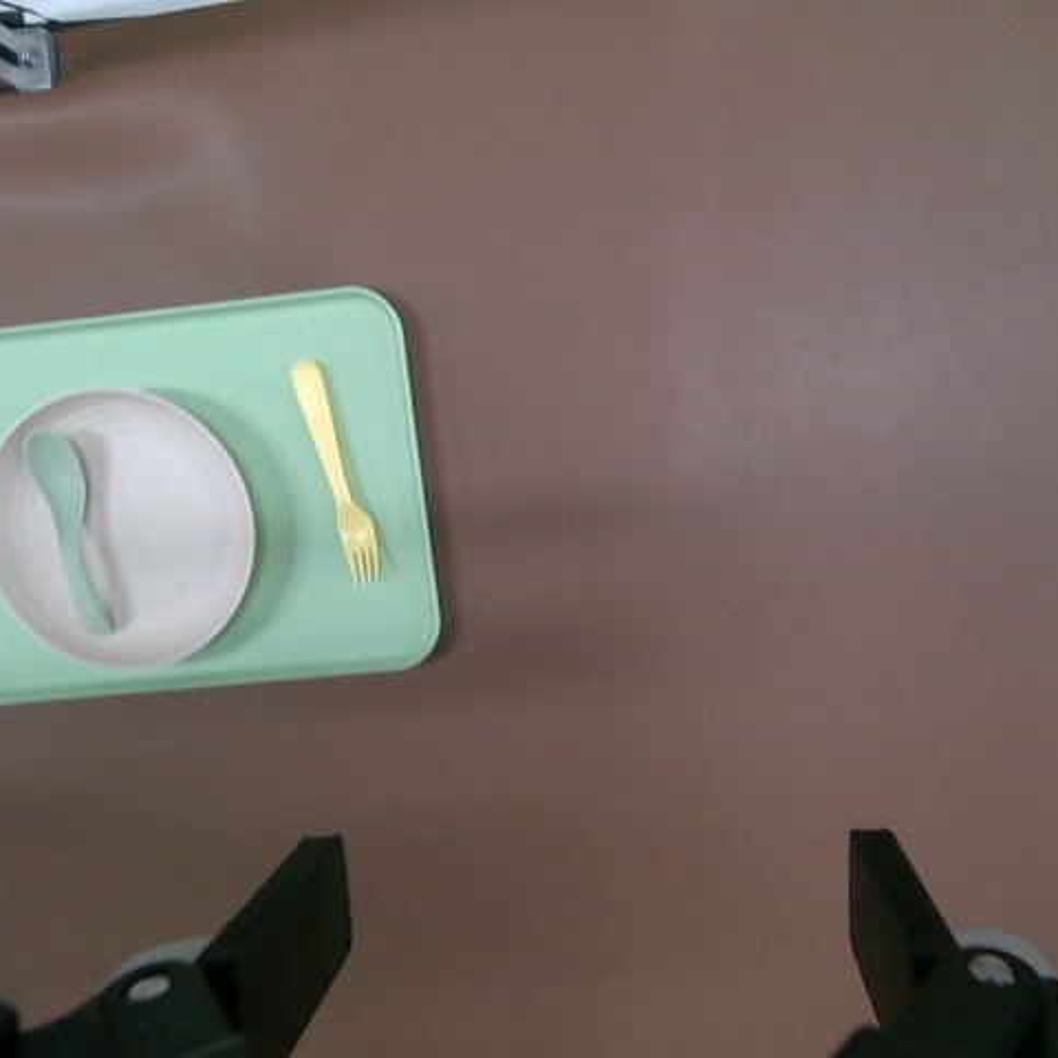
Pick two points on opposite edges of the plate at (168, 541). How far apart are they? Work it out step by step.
Real span: about 19.8 cm
Edges: (116, 391), (116, 666)
Apparent span = 666 - 391 = 275 px
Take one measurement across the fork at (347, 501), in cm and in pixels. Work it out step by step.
Real span: about 15.6 cm
Edges: (304, 362), (372, 579)
Apparent span = sqrt((372 - 304)^2 + (579 - 362)^2) = 227 px
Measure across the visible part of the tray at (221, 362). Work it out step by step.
Real span: about 26.9 cm
Edges: (163, 311), (195, 686)
Apparent span = sqrt((195 - 163)^2 + (686 - 311)^2) = 376 px
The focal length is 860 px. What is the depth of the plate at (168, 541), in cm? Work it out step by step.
Distance = focal length * real span / apparent span = 860 * 19.8 / 275 = 61.9 cm
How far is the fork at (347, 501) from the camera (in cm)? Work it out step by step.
Distance = focal length * real span / apparent span = 860 * 15.6 / 227 = 59.1 cm
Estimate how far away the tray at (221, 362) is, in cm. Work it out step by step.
Distance = focal length * real span / apparent span = 860 * 26.9 / 376 = 61.5 cm
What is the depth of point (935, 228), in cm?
55.7
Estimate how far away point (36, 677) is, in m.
0.626
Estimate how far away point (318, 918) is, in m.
0.136
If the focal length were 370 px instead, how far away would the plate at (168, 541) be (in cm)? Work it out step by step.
Distance = focal length * real span / apparent span = 370 * 19.8 / 275 = 26.6 cm
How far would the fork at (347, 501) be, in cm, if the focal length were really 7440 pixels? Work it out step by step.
Distance = focal length * real span / apparent span = 7440 * 15.6 / 227 = 511.3 cm
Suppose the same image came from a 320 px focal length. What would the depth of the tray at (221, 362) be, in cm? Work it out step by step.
Distance = focal length * real span / apparent span = 320 * 26.9 / 376 = 22.9 cm
